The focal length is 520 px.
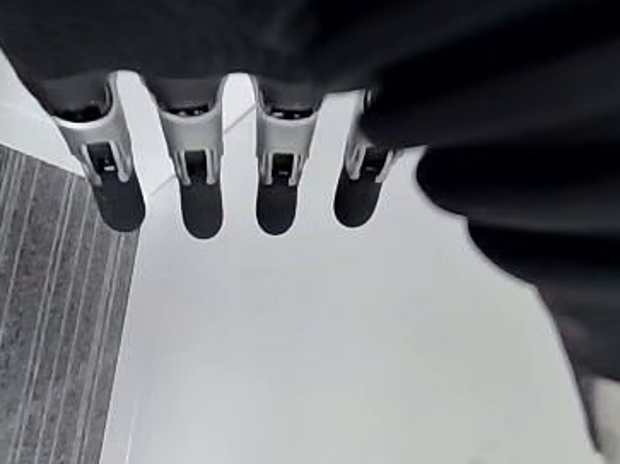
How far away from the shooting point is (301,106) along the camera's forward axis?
0.377ft

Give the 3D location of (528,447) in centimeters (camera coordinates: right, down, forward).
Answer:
(8.7, 8.6, 20.2)

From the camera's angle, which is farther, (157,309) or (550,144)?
(157,309)

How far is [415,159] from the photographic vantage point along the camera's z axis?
31.0 centimetres

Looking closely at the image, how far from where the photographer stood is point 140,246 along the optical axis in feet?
2.193

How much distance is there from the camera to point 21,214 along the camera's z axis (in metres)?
0.594

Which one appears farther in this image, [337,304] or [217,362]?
[217,362]

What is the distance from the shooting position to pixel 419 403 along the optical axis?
9.99 inches

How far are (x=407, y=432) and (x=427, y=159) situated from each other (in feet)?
0.716

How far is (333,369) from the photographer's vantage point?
315 millimetres

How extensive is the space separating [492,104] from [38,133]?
63.8 cm

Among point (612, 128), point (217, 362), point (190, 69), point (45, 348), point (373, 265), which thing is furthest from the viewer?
point (45, 348)

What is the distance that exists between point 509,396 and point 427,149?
0.599ft

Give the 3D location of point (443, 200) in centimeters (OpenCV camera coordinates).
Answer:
(1.7, -0.4, 6.9)

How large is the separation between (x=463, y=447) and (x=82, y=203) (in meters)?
0.556

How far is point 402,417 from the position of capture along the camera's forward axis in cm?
25.9

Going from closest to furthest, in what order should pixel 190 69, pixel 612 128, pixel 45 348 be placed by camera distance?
pixel 612 128, pixel 190 69, pixel 45 348

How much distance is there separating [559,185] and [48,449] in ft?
2.119

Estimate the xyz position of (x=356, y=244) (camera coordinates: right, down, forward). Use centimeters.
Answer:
(2.9, 0.8, 33.3)

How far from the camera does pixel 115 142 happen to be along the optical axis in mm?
124

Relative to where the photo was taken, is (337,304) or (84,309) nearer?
(337,304)

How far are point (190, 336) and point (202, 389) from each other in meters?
0.066

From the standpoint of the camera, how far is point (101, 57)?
0.228 feet
